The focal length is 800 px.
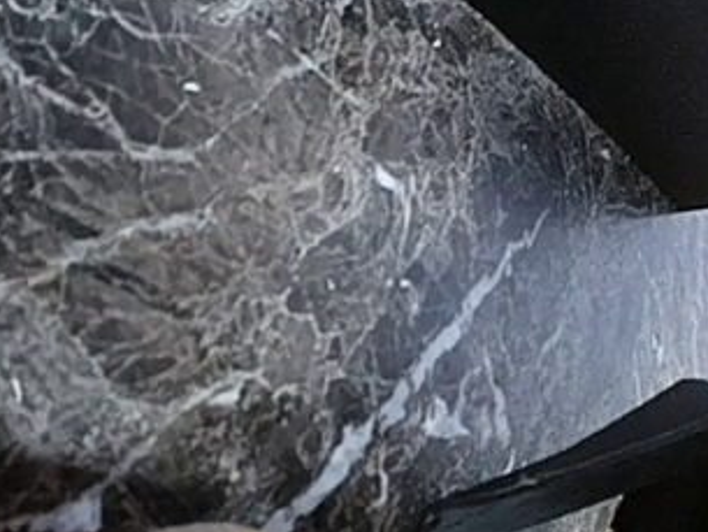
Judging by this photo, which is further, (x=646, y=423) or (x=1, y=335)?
(x=646, y=423)

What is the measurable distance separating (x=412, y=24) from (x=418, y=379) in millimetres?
81

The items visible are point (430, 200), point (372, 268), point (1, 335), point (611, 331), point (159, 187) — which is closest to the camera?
point (1, 335)

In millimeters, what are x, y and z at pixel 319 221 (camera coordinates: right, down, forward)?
(-6, -8, 146)

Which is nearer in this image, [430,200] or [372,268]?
[372,268]

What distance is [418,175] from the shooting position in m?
0.177

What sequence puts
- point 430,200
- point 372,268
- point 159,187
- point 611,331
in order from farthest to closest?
point 611,331, point 430,200, point 372,268, point 159,187

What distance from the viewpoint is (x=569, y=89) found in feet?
0.853

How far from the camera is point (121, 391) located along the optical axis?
4.23 inches

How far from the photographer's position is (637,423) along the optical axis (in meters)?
0.169

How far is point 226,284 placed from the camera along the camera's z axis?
126 millimetres

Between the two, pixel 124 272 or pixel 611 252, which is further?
pixel 611 252

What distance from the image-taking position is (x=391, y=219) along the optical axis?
166mm

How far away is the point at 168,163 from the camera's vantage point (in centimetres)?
11.8

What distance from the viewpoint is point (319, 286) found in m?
0.145

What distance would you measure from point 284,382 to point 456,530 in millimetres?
52

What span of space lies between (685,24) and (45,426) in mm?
198

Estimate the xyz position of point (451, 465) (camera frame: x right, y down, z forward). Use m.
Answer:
(0.023, 0.046, 0.180)

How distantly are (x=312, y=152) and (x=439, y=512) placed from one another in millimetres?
76

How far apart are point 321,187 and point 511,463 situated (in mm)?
101

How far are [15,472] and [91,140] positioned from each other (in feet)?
0.154

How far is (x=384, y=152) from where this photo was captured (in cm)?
16.6

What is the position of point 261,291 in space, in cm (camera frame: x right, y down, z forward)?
(-1.5, 0.4, 13.2)
